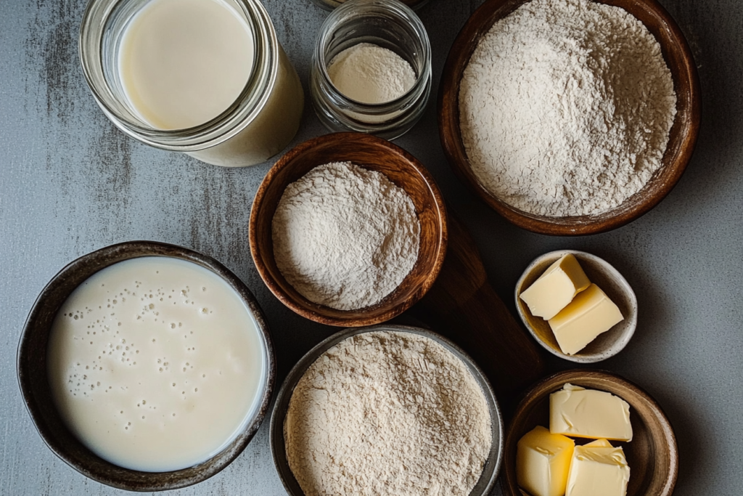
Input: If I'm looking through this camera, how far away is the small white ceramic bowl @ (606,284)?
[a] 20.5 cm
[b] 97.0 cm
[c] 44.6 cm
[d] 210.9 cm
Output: [c]
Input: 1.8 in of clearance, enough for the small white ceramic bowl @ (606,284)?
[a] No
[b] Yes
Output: [a]
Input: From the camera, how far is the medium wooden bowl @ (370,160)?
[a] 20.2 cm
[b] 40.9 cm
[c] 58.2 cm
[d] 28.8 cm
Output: [b]
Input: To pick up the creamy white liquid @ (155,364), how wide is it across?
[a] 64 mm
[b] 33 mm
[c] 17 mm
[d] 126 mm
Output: [d]
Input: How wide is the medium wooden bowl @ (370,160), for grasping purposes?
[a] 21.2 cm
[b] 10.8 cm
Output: [b]
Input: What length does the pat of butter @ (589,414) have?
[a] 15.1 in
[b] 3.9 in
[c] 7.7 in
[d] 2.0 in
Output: [d]
